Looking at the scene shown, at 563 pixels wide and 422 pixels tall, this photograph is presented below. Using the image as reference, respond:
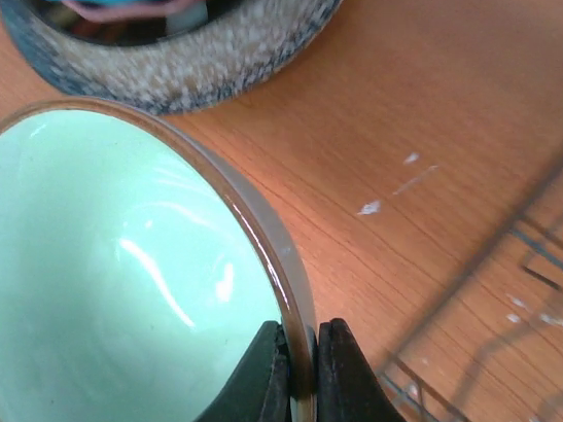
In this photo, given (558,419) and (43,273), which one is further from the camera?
(558,419)

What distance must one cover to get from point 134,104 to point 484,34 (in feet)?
0.709

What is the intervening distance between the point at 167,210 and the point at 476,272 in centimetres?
18.0

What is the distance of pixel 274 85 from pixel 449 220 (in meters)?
0.135

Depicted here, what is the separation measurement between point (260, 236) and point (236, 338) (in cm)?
6.9

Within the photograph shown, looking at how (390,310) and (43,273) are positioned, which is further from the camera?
(390,310)

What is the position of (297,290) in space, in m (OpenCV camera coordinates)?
(0.003, 0.016, 0.083)

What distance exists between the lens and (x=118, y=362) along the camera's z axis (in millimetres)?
146

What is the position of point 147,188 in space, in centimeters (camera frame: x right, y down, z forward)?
(-4.2, -0.7, 12.7)

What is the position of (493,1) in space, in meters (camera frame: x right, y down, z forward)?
(0.121, -0.120, 0.219)

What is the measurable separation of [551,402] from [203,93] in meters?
0.268

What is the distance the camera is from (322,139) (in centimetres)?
24.7

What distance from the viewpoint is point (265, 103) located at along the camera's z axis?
0.256 metres

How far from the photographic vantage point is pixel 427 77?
0.230 meters

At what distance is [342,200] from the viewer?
24.5 centimetres

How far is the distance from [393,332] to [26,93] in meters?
0.309

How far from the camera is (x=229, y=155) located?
26.3cm

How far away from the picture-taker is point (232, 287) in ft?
0.432

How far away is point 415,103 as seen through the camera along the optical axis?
23.2cm

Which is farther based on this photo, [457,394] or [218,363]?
[457,394]

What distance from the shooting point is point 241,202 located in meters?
0.079
